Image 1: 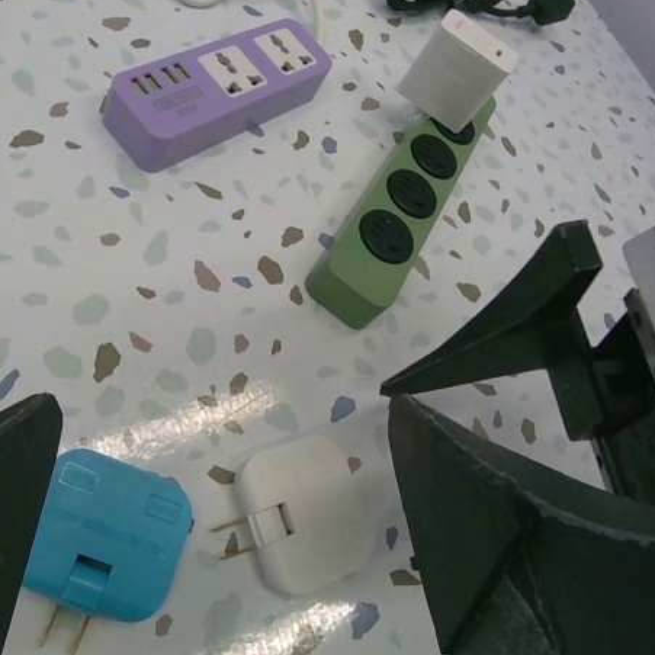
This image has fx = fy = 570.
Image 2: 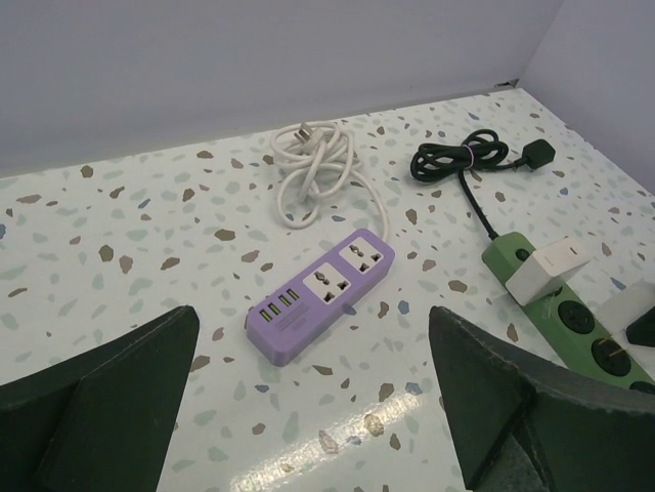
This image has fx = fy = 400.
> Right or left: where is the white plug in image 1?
right
